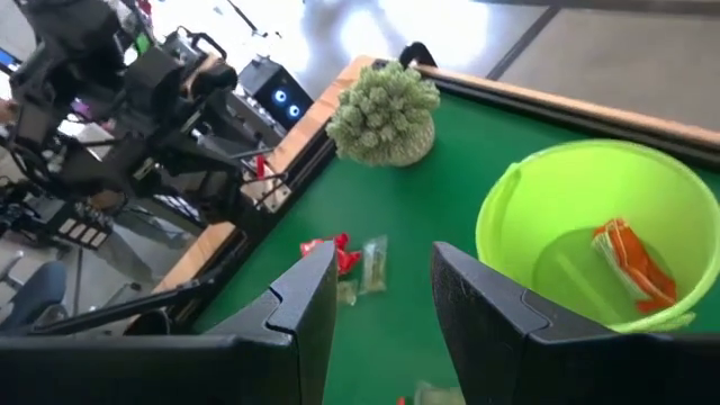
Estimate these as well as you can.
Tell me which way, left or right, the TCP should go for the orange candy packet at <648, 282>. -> Easy: right.
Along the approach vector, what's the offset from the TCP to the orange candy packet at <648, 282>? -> Close to 15.3 centimeters.
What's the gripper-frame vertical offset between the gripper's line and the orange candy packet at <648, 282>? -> I'd say 10.9 centimeters down.
